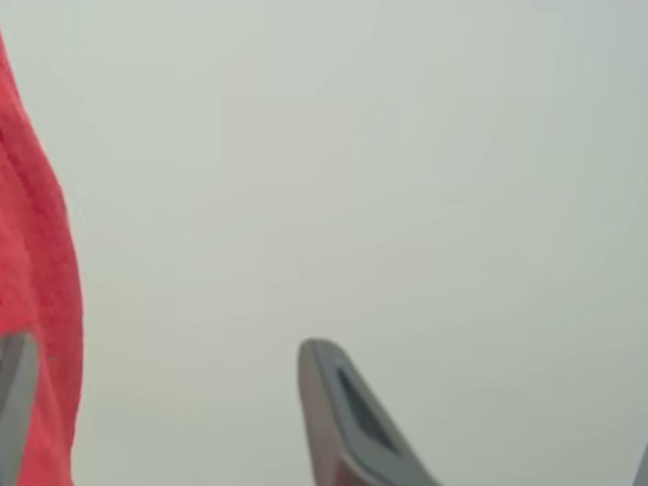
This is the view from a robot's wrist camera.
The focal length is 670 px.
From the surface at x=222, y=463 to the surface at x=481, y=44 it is 18.6 in.
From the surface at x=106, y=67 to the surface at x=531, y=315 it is 17.6 in.
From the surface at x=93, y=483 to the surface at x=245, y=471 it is 7.4 in.
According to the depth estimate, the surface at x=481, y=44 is 23.4 in from the camera.
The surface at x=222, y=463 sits 27.7 in from the camera.
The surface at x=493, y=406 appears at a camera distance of 26.2 in.
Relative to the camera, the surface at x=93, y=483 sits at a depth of 28.5 in.
